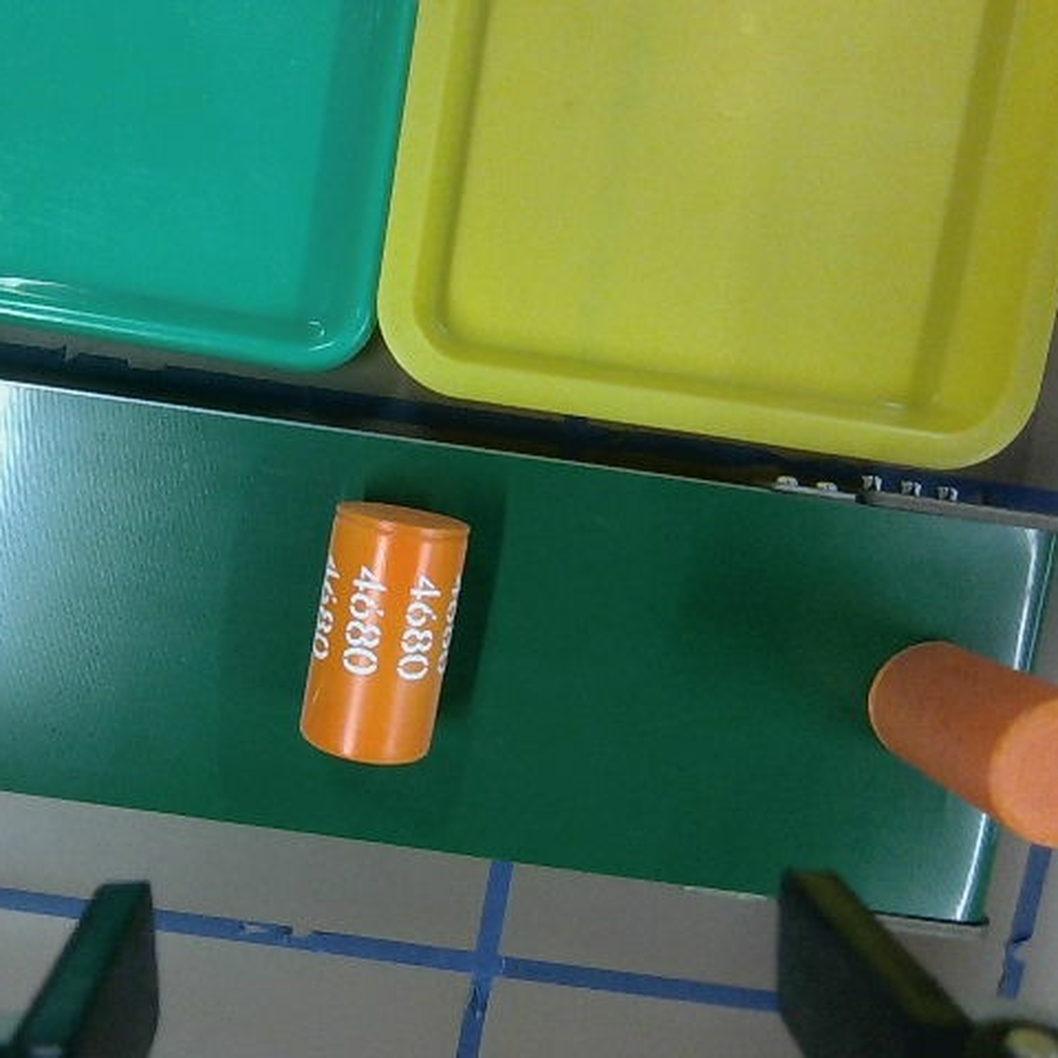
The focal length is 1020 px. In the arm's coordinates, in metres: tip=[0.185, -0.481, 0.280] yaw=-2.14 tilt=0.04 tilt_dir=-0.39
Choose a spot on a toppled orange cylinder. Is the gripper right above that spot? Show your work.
Toppled orange cylinder: at (988, 728)
Where the gripper would land: (426, 678)
Gap right in the image ≈ 0.170 m
Gap up in the image ≈ -0.012 m
Image right, in the arm's axes = (cos(yaw), sin(yaw)) = (cos(-2.14), sin(-2.14)) = (-0.539, -0.842)
Image up, in the arm's axes = (-sin(yaw), cos(yaw)) = (0.842, -0.539)
Move = gap right × image right + gap up × image up = 0.170 × (-0.539, -0.842) + (-0.012) × (0.842, -0.539) = (-0.102, -0.137) m
Target = tip + move = (0.185, -0.481) + (-0.102, -0.137) = (0.083, -0.618) m
Length of the move = √((-0.102)² + (-0.137)²) = 0.171 m
Lined up (within 0.02 m)? 0.171 ≥ 0.02, so no
